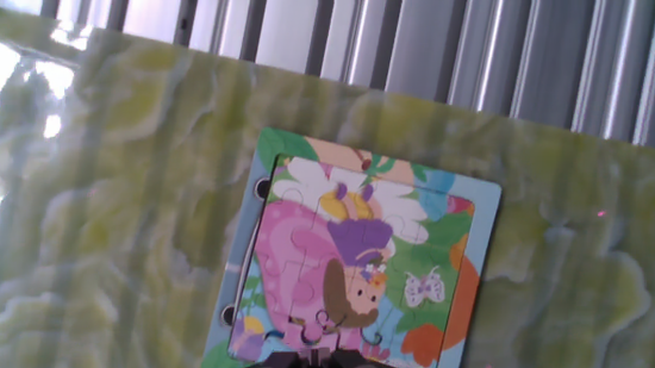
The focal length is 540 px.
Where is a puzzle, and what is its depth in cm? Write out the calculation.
Location: (356, 249)
Edge pixels: (232, 249), (471, 307)
Size in pixels = sqrt((471 - 232)^2 + (307 - 249)^2) = 246 px
True size ≈ 14.6 cm
Depth = focal length * true size / size in pixels = 540 * 14.6 / 246 = 32.0 cm
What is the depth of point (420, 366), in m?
0.320
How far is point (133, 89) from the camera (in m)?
0.320
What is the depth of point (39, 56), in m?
0.319
